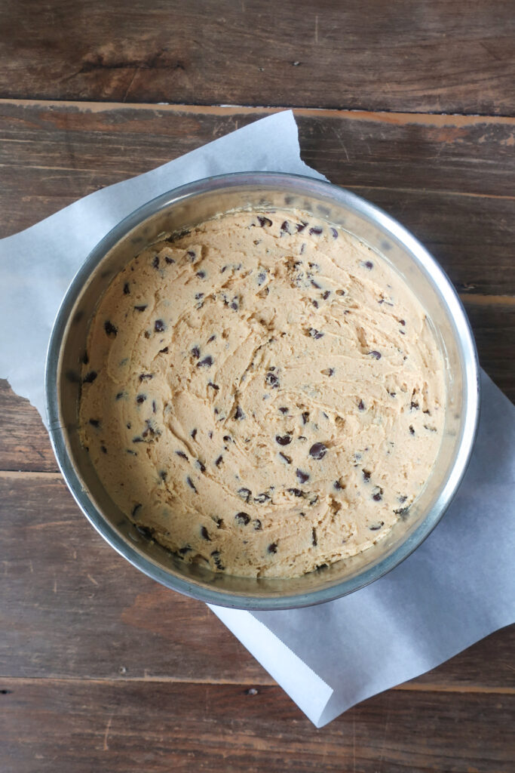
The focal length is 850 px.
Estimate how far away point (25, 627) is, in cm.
49.5
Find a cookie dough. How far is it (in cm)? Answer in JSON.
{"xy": [262, 392], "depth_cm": 47.1}
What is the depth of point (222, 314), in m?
0.469
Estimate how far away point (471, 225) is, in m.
0.503
